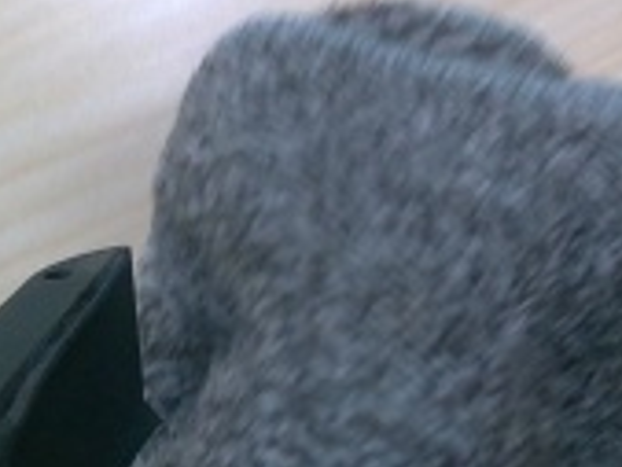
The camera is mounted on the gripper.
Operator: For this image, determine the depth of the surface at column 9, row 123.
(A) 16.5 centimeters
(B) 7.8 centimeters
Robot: A
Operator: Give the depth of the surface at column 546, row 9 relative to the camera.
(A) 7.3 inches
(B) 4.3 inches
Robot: A
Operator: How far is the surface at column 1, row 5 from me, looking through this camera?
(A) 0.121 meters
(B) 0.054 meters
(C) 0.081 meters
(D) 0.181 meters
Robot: D
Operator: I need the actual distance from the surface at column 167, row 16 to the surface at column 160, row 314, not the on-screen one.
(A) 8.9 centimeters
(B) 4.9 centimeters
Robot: A
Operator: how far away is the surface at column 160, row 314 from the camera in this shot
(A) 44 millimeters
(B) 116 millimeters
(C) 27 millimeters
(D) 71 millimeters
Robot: B
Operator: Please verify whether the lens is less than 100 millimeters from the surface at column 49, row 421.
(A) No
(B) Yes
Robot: B
